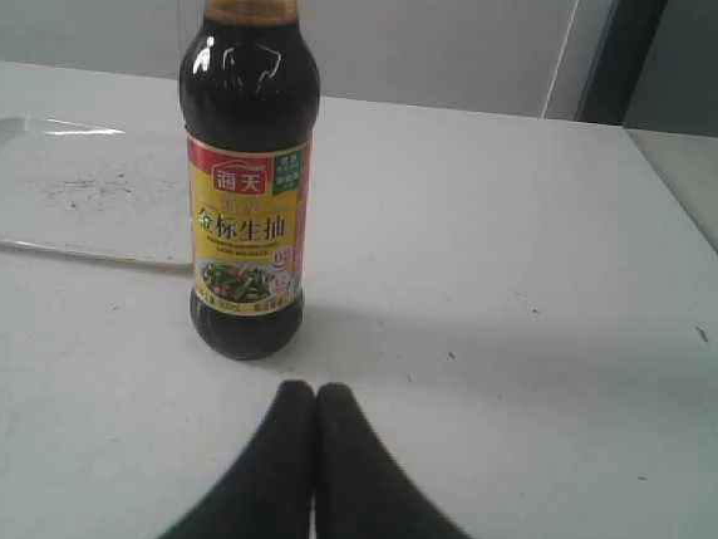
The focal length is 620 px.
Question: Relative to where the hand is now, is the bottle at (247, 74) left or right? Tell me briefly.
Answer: I'm going with left.

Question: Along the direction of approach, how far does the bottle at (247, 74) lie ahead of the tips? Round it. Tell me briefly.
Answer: Estimated 16 cm.

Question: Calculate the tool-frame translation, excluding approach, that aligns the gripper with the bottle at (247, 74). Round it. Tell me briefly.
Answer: You'd move 2 cm to the left and 6 cm up.

